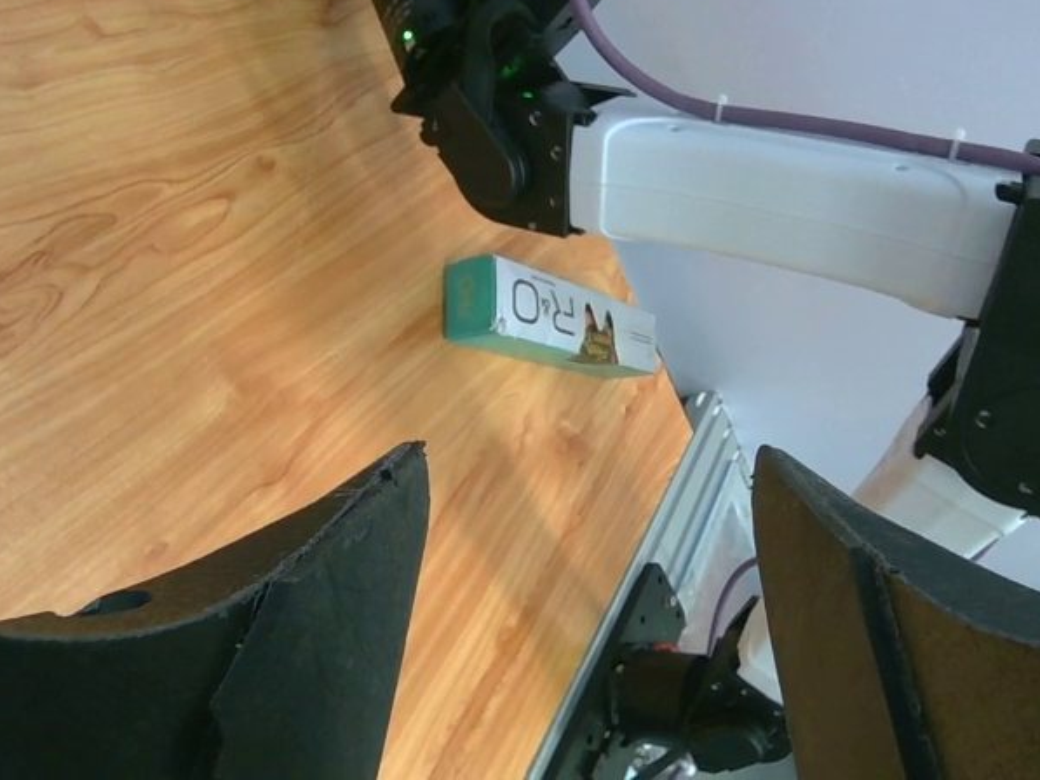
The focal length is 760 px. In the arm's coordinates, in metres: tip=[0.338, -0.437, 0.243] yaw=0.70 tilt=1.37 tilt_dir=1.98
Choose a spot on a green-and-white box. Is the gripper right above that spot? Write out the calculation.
Green-and-white box: pixel (520, 314)
Going straight down, the gripper lands at: (86, 528)
Error right in the image: about 0.189 m
Error up in the image: about 0.142 m
Image right, in the arm's axes = (cos(yaw), sin(yaw)) = (cos(0.70), sin(0.70)) = (0.765, 0.644)
Image up, in the arm's axes = (-sin(yaw), cos(yaw)) = (-0.644, 0.765)
Move = error right * image right + error up * image up = 0.189 * (0.765, 0.644) + 0.142 * (-0.644, 0.765) = (0.053, 0.230) m
New position = tip + move = (0.338, -0.437) + (0.053, 0.230) = (0.391, -0.207) m
Length of the move = sqrt(0.053^2 + 0.230^2) = 0.236 m
Lined up (within 0.02 m)? 0.236 >= 0.02, so no
